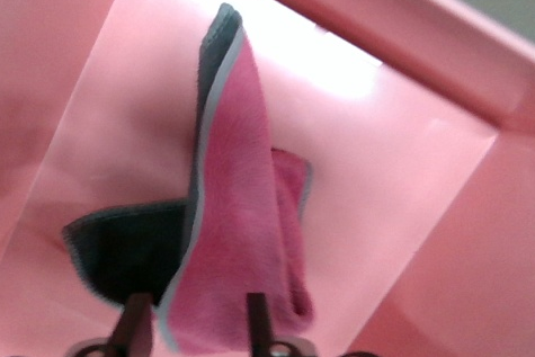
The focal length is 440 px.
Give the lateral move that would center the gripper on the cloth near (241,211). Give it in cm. 1.7 centimeters right
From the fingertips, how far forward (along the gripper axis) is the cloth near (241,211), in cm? 3.5 centimeters
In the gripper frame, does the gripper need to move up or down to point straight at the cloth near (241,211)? up
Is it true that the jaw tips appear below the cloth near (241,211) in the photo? yes
